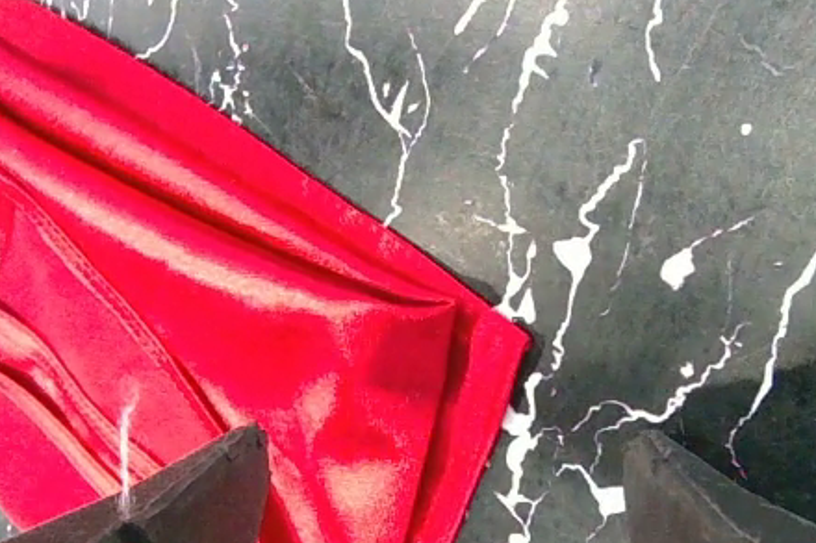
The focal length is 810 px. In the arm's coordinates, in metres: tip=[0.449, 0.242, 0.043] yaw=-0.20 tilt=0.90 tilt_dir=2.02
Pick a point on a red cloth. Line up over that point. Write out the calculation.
Red cloth: pixel (165, 280)
Going straight down, the gripper lands at: (517, 416)
Gap right in the picture ≈ -0.106 m
Gap up in the picture ≈ 0.022 m
Picture right, in the arm's axes = (cos(yaw), sin(yaw)) = (cos(-0.20), sin(-0.20)) = (0.980, -0.199)
Picture up, in the arm's axes = (-sin(yaw), cos(yaw)) = (0.199, 0.980)
Move = gap right * picture right + gap up * picture up = -0.106 * (0.980, -0.199) + 0.022 * (0.199, 0.980) = (-0.100, 0.043) m
Goal = tip + move = (0.449, 0.242) + (-0.100, 0.043) = (0.349, 0.285) m
Distance to move = sqrt((-0.100)^2 + 0.043^2) = 0.109 m
Lined up already (within 0.02 m)? 0.109 >= 0.02, so no
